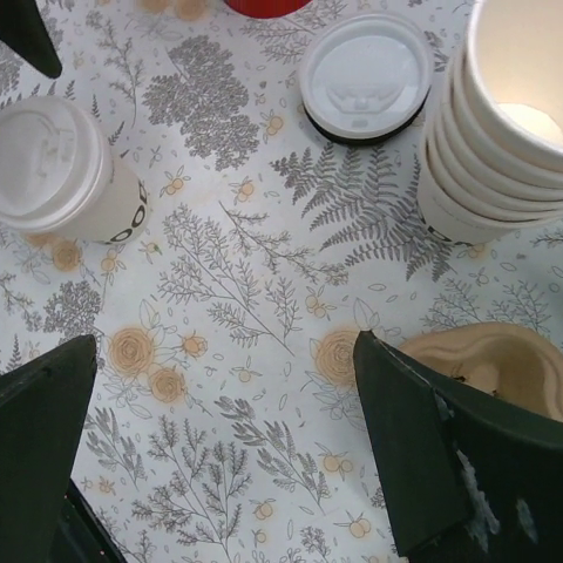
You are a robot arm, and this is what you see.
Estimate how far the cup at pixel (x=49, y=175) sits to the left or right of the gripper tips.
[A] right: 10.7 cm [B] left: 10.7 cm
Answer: B
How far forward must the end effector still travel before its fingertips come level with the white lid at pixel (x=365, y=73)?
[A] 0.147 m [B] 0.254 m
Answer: B
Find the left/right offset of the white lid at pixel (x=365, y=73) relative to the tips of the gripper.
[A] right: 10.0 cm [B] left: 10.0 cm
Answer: A
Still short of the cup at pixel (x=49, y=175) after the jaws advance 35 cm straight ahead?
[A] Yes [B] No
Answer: B
